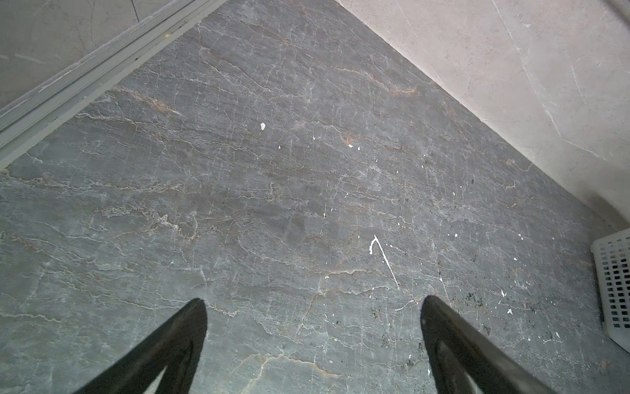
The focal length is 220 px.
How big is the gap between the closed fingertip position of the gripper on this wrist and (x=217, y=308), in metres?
0.157

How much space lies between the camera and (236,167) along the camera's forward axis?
0.260 m

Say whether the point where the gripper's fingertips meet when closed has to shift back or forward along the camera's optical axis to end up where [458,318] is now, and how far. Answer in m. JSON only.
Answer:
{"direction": "back", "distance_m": 0.021}

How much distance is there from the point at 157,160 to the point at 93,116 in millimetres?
74

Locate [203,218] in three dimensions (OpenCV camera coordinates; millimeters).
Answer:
(-116, 28, 230)

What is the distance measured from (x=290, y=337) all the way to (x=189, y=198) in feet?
0.554

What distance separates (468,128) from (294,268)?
0.455 metres

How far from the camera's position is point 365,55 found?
0.418 meters

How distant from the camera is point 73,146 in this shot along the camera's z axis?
210 millimetres

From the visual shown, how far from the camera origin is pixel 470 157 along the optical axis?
0.433m

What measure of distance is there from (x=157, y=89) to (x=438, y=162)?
0.432 metres

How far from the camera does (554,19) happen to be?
1.173 ft

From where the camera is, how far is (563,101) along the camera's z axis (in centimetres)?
43.3

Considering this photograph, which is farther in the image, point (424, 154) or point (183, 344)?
point (424, 154)

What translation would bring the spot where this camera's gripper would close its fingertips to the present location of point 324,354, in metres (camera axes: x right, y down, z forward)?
(0.012, 0.109, 0.135)

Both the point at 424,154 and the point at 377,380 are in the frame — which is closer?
the point at 377,380

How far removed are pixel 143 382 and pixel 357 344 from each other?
232mm

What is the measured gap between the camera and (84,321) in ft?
0.575

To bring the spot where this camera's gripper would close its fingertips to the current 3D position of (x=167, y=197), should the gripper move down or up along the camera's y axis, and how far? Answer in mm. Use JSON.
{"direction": "up", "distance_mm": 43}

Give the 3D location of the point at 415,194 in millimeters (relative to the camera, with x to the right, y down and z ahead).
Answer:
(160, 7, 348)

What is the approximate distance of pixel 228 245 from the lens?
0.230 m

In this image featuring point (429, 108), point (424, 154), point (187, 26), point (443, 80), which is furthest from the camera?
point (443, 80)

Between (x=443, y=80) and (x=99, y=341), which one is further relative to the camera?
(x=443, y=80)

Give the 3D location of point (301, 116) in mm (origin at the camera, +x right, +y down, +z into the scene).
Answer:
(-18, -99, 318)

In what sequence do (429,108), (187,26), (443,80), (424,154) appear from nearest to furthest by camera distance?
(187,26)
(424,154)
(429,108)
(443,80)

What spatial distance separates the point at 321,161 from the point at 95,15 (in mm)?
317

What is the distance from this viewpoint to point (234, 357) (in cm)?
20.2
